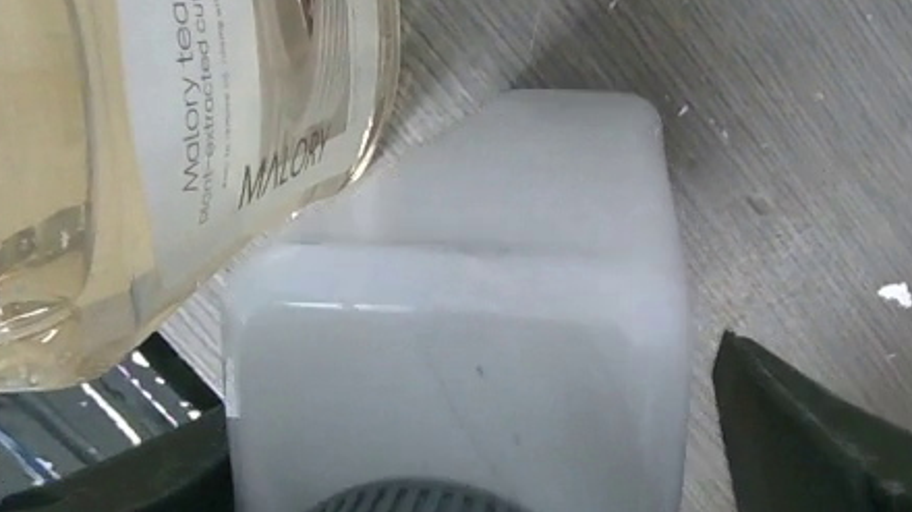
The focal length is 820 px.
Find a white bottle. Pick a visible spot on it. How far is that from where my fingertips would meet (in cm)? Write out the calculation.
Where the fingertips would meet: pixel (542, 353), depth ≈ 14.9 cm
White bottle: pixel (471, 320), depth ≈ 7.3 cm
Ahead = object depth − fingertip depth = 7.3 − 14.9 = -7.6 cm
Right of the fingertips ≈ -0.5 cm
Down from the fingertips ≈ -1.2 cm
Straight-line distance = √(ahead² + right² + down²) = √((-7.6)² + (-0.5)² + (-1.2)²) = 7.7 cm
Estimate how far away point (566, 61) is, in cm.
22.3
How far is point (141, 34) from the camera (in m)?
0.099
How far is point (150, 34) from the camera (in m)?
0.101
